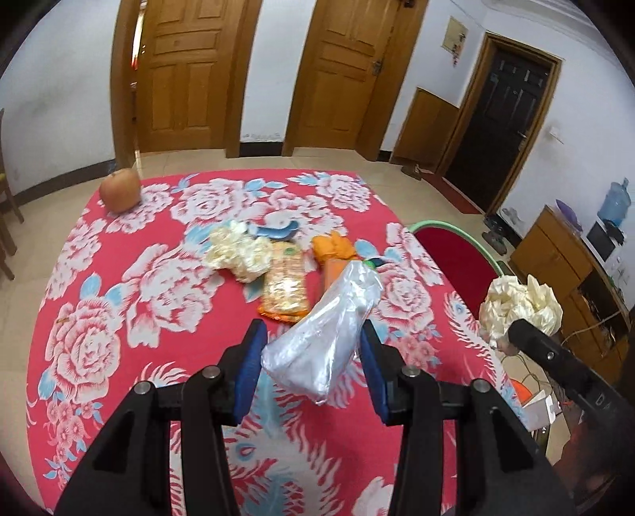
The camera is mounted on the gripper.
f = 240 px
Query: Can you tell how far the round fruit near [120, 191] is from the camera in cm? Roughly is fine.
Result: 25
Query: Report the depth value at the blue-white scrap near [278, 230]. [cm] Roughly is fine.
Result: 30
Query: Pick the farther one: point [317, 52] or the red floral tablecloth near [119, 317].
Result: point [317, 52]
Query: Who's farther from the camera here, point [499, 320] or the snack packet near [283, 291]?
Result: snack packet near [283, 291]
Query: So is the cream paper wad near [237, 253] further from the camera than 51 centimetres, would you say?
Result: no
